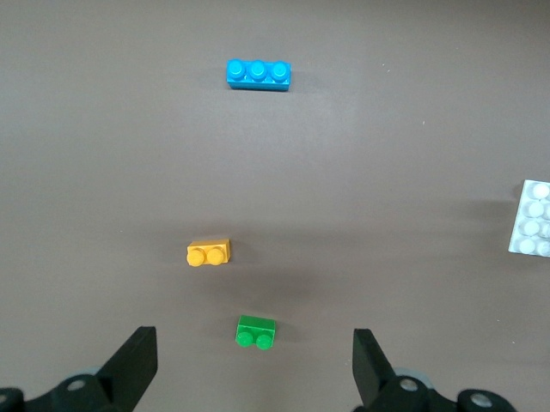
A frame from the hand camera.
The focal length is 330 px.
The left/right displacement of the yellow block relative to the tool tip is 0.107m to the left.
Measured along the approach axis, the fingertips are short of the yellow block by 0.357m.
